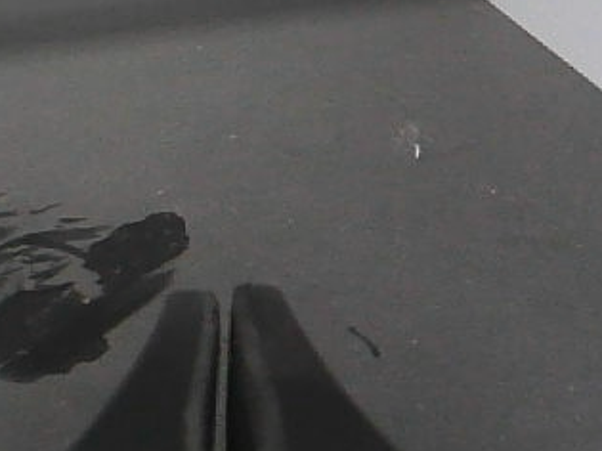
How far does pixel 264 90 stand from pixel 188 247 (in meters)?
0.162

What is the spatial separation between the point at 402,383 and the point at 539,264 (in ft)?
0.251

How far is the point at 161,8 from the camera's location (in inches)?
26.46

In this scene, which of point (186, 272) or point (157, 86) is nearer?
point (186, 272)

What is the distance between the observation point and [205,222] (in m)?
0.379

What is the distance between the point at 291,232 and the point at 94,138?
0.487ft

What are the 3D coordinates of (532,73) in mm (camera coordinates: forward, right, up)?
(482, 115, 77)

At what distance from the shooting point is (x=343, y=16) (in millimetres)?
608

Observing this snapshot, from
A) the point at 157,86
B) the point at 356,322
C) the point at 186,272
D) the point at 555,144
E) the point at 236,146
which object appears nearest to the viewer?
the point at 356,322

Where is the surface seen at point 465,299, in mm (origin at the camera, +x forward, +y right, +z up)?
(318, 53, -23)

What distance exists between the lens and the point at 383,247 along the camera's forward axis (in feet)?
1.150

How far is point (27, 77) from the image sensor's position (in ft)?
1.843

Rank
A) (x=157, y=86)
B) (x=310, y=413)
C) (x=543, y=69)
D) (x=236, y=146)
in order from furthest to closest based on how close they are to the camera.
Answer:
(x=157, y=86) > (x=543, y=69) > (x=236, y=146) > (x=310, y=413)

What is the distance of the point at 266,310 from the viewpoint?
11.1cm

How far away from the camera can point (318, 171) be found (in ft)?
1.347

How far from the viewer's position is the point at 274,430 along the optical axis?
3.41 inches

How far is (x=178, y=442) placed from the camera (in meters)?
0.084

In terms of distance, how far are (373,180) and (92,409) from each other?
6.44 inches

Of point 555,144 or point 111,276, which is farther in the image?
point 555,144

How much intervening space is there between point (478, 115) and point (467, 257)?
0.405 ft

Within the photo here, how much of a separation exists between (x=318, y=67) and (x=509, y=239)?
0.691 ft

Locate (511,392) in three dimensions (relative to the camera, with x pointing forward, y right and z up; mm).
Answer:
(278, 58, -46)

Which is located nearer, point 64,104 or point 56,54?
point 64,104
